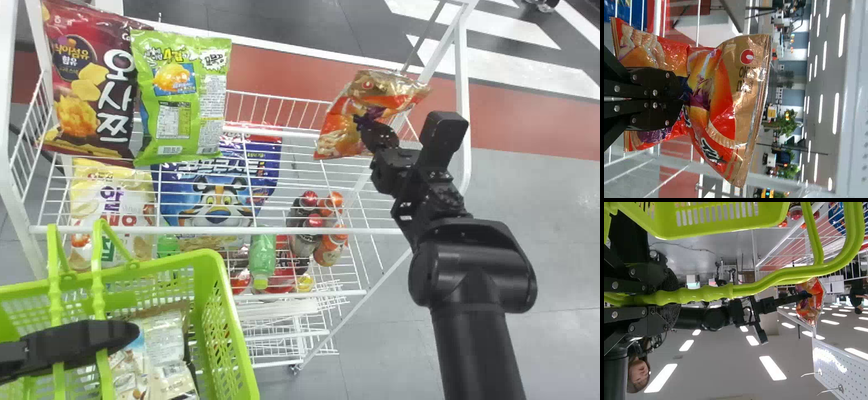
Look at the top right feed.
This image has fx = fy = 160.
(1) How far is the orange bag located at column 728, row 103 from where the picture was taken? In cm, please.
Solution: 12.1cm.
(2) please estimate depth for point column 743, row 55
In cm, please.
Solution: Looks like 12.1cm.
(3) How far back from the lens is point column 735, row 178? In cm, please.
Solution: Its depth is about 12.8cm.
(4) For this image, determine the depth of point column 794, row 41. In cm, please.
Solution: I'd say 674.5cm.
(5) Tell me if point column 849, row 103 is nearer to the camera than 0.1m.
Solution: Nope.
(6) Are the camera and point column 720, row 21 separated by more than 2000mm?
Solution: Nope.
